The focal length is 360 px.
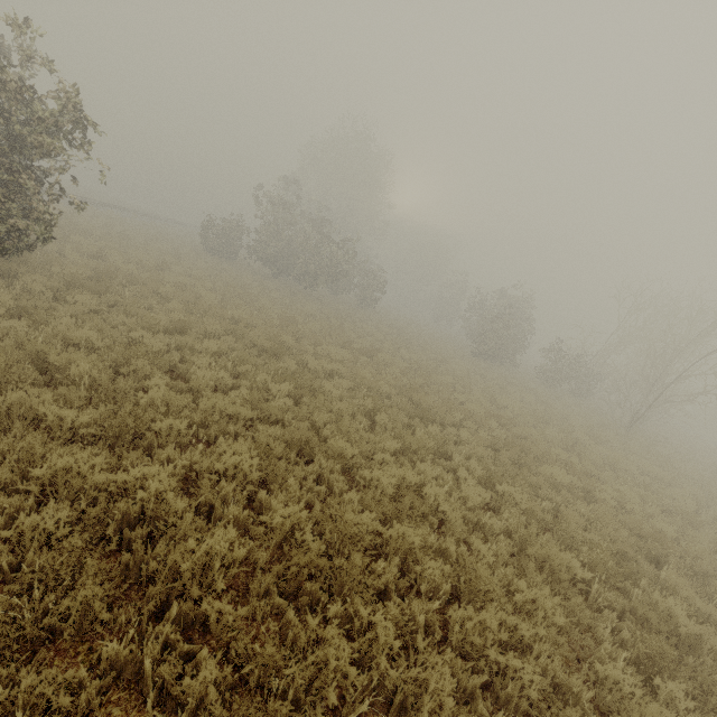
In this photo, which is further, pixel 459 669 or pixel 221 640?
pixel 459 669

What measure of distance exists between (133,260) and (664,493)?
22.4 meters

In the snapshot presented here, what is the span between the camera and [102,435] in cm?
533

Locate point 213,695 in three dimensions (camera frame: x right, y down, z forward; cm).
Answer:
(-110, 256, 273)

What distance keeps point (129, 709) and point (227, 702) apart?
2.37 feet

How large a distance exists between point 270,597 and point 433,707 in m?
1.83

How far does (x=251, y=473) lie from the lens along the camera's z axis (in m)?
5.43

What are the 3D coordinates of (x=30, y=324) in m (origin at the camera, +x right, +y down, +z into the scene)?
(-6.76, -0.70, 7.39)

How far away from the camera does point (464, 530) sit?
6016 millimetres

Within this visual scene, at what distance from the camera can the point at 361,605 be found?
3707mm

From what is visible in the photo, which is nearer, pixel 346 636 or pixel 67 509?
pixel 67 509

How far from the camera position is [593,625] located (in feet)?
17.3

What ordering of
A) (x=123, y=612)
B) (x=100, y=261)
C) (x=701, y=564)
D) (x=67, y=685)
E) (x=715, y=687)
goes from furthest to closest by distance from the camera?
(x=100, y=261) → (x=701, y=564) → (x=715, y=687) → (x=123, y=612) → (x=67, y=685)

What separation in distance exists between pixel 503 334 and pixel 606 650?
80.6ft

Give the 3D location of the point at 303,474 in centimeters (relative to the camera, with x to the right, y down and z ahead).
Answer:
(-90, 188, 581)

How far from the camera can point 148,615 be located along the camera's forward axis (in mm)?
3350

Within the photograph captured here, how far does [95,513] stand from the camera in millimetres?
3686

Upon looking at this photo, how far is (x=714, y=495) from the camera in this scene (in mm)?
14203

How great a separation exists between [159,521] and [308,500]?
2103mm

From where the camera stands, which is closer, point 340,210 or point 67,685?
point 67,685

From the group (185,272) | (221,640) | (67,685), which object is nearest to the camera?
(67,685)

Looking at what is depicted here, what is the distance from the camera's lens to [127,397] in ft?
20.2

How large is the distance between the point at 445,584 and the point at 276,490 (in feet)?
8.54
